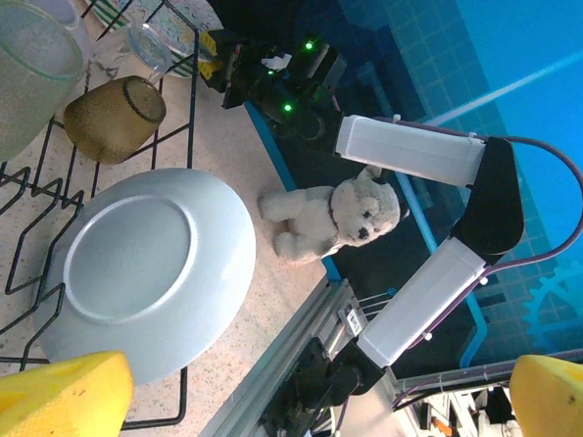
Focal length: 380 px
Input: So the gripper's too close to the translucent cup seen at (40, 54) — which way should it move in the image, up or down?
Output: down
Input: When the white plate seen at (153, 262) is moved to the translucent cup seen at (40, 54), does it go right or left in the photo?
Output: left
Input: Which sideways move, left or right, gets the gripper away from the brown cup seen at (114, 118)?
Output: right
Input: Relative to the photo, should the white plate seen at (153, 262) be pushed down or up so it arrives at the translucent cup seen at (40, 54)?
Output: up
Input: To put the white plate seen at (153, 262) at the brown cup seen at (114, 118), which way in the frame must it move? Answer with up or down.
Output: up
